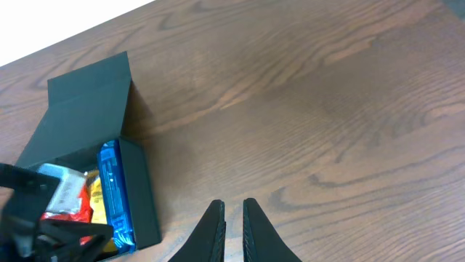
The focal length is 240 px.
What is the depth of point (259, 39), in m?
0.503
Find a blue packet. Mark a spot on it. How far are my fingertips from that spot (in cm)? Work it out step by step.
Where the fingertips would meet: pixel (229, 216), depth ≈ 9.5 cm
Blue packet: pixel (109, 157), depth ≈ 37.7 cm
Forward = object depth − fingertip depth = 37.7 − 9.5 = 28.2 cm
Right of the fingertips ≈ -19.4 cm
Down from the fingertips ≈ 0.9 cm
Straight-line distance = √(forward² + right² + down²) = √(28.2² + (-19.4)² + 0.9²) = 34.2 cm
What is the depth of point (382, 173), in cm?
38.7
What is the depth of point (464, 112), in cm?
39.8
